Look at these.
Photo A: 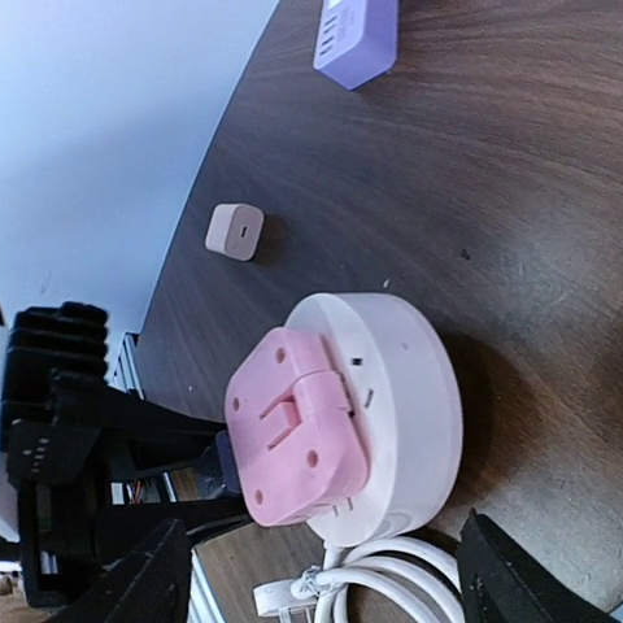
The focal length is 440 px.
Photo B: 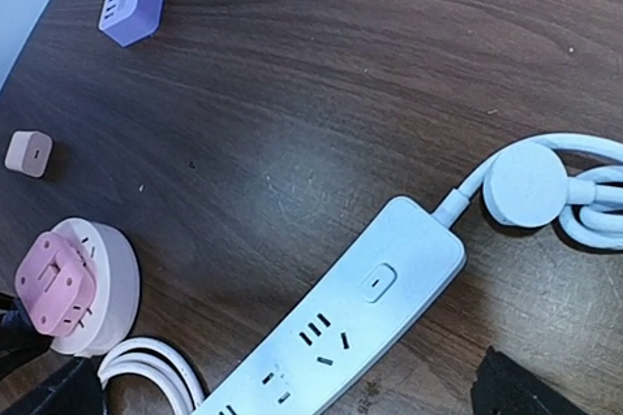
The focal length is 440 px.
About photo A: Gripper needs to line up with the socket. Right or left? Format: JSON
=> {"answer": "right"}
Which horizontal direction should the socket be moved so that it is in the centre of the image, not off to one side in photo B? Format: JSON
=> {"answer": "right"}
